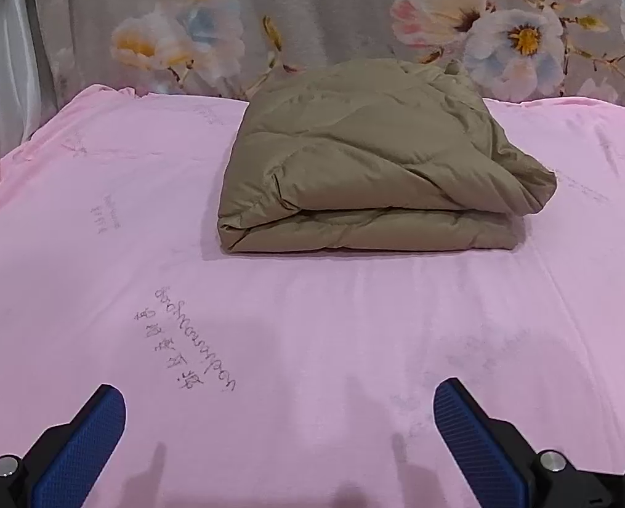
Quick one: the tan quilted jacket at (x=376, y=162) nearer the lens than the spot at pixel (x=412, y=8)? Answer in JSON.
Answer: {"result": true}
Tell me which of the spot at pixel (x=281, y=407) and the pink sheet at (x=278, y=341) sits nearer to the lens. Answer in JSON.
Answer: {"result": "spot at pixel (x=281, y=407)"}
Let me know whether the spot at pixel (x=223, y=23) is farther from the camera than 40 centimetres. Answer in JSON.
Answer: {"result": true}
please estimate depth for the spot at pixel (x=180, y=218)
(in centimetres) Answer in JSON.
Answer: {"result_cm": 34}
